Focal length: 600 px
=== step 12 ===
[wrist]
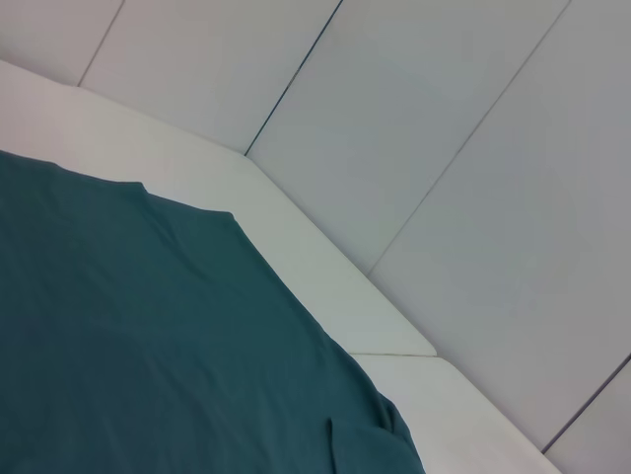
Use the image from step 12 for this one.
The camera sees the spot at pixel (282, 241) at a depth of 0.934 metres.
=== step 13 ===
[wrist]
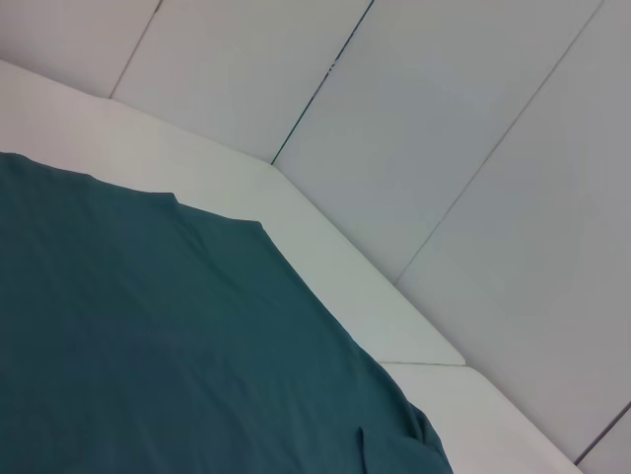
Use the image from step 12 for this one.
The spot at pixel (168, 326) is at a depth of 0.528 metres.
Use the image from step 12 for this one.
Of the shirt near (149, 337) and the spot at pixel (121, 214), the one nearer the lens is the shirt near (149, 337).
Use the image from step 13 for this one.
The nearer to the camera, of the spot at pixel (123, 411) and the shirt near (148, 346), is the spot at pixel (123, 411).
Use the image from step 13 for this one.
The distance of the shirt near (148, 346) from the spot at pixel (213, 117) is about 0.715 metres.
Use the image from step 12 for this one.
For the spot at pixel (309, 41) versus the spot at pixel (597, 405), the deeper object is the spot at pixel (309, 41).
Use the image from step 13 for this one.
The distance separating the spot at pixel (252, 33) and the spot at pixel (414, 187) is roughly 0.392 metres.
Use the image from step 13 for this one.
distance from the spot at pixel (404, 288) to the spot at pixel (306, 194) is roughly 0.300 metres
